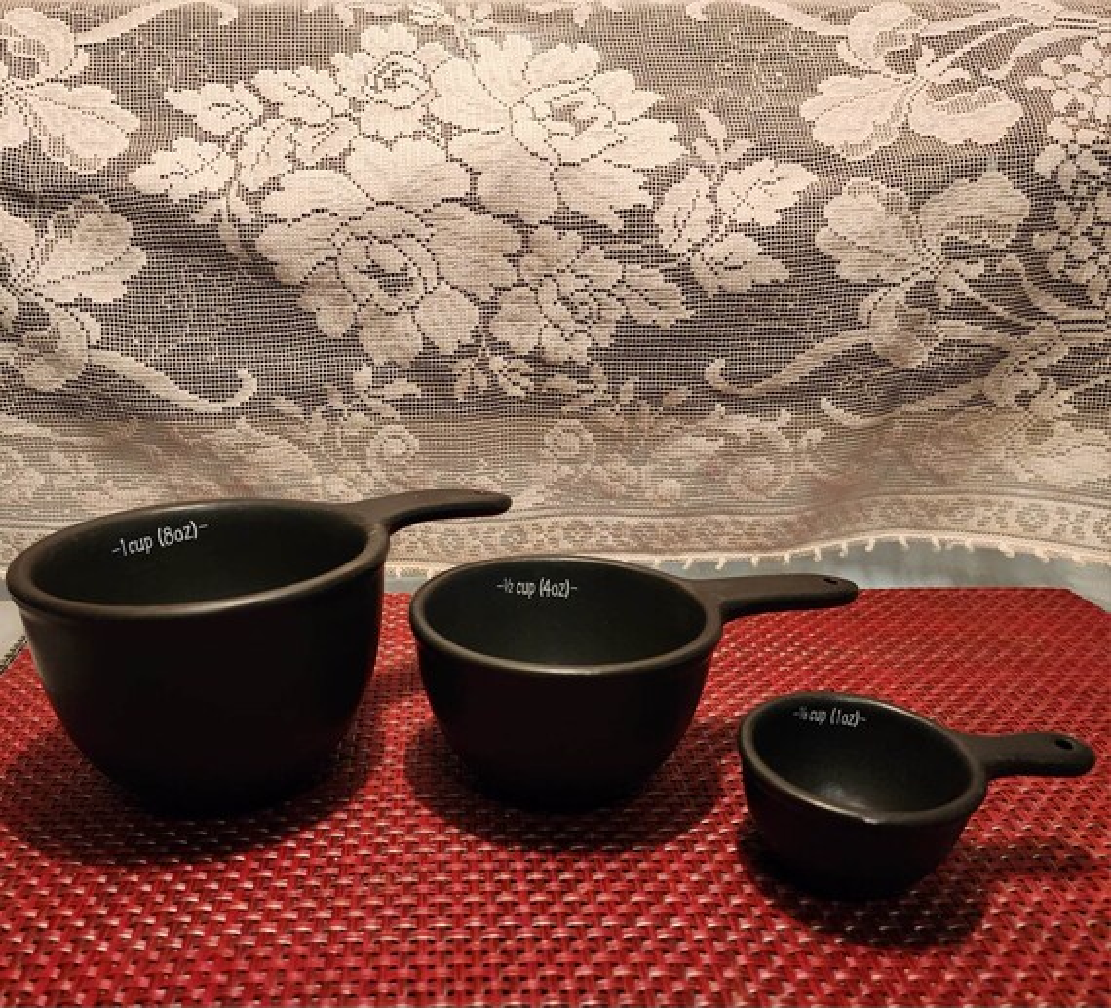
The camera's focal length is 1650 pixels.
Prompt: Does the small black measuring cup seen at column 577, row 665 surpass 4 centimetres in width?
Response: yes

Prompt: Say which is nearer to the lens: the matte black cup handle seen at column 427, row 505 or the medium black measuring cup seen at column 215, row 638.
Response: medium black measuring cup

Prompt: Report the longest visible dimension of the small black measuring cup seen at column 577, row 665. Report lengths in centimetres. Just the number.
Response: 11.2

